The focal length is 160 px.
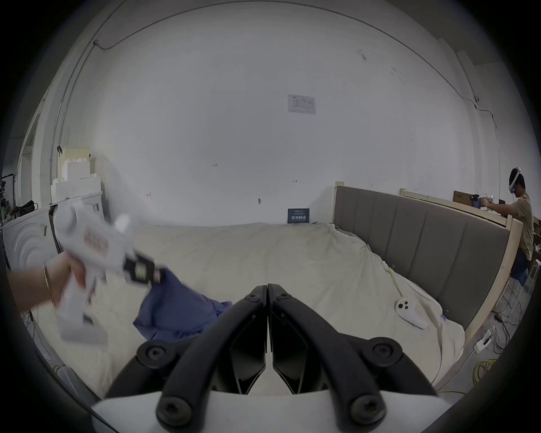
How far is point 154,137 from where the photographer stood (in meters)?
1.007

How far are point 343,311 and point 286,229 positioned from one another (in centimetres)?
74.1

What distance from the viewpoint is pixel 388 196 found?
580 mm

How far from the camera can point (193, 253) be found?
706mm

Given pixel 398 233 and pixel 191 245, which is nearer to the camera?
pixel 398 233

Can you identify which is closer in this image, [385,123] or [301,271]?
[301,271]

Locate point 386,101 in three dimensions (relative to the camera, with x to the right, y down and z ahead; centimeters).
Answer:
(115.4, -115.6, 104.3)

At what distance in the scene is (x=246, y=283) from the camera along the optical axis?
0.521 m

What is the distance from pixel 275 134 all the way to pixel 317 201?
0.621 metres

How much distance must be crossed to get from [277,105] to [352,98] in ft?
2.290

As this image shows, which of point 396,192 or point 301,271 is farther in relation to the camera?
point 396,192

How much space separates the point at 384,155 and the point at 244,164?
1.274m

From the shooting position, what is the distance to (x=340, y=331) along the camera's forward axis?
0.313 metres

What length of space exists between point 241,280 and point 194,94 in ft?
4.534

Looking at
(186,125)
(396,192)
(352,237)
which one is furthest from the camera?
(396,192)

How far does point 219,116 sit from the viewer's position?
40.44 inches

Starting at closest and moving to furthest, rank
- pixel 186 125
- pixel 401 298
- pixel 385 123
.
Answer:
pixel 401 298, pixel 186 125, pixel 385 123

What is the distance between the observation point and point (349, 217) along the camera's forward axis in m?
0.923

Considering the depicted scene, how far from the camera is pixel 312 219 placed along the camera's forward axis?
128.0cm

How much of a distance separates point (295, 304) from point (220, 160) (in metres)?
1.203

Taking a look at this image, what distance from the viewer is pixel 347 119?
1089 millimetres

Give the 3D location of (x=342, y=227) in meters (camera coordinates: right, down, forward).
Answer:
(0.481, 0.072, 1.007)

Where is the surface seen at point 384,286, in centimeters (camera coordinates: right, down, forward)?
(39.5, 24.3, 43.3)
